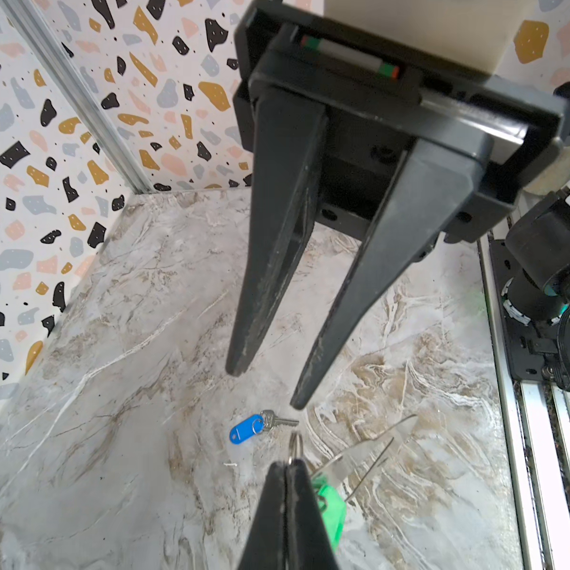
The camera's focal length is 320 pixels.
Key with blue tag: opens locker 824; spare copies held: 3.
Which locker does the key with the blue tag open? Locker 824
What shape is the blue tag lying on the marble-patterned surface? Oval, with rounded ends
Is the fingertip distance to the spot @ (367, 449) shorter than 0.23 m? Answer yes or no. no
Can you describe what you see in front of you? A dark two-fingered gripper hangs over a marble-patterned surface where a key with a blue tag and a green-handled tool with metal prongs or blades are lying, with a speckled terrazzo-style panel behind.
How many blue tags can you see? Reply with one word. One
